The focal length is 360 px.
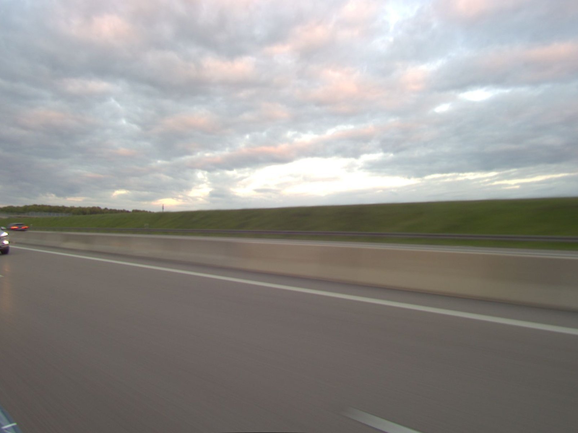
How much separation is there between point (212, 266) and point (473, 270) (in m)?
7.19

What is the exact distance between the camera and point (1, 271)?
10372mm

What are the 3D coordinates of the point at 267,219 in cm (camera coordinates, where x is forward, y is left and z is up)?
(4156, 250, -29)

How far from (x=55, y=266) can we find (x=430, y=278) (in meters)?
11.5

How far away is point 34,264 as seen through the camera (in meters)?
12.2

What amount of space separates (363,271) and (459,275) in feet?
6.35

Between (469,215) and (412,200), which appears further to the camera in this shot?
(412,200)

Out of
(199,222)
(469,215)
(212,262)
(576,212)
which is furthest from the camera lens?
(199,222)

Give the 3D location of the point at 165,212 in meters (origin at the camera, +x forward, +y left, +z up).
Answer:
(57.80, 20.28, 0.65)

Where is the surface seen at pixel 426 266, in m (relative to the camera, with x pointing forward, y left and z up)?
(7.39, -2.73, -0.96)

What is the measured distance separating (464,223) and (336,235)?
376 inches

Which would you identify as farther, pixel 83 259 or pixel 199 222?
pixel 199 222

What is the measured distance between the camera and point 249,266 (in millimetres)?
10247

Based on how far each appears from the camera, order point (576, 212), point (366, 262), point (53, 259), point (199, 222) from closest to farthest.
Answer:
point (366, 262) < point (53, 259) < point (576, 212) < point (199, 222)

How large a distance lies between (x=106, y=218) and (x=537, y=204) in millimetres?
68021

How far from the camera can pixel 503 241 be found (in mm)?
24940

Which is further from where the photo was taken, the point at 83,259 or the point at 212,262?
the point at 83,259

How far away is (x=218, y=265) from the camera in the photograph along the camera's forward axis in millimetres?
10920

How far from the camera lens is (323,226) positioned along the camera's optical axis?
3561 centimetres

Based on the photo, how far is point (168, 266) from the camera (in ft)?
37.9

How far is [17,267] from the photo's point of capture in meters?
11.5

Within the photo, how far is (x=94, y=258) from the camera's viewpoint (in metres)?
14.1

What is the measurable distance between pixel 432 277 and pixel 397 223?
990 inches
